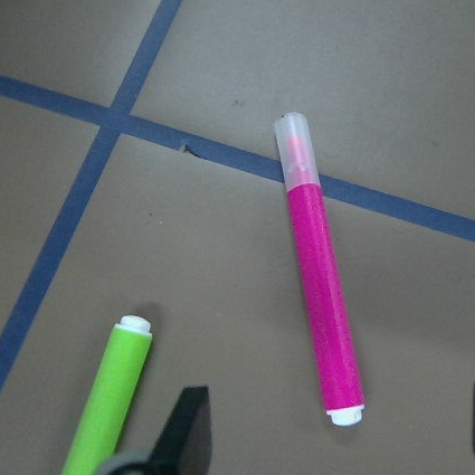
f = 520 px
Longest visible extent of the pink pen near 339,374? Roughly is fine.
14 centimetres
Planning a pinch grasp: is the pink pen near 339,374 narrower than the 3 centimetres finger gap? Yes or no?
yes
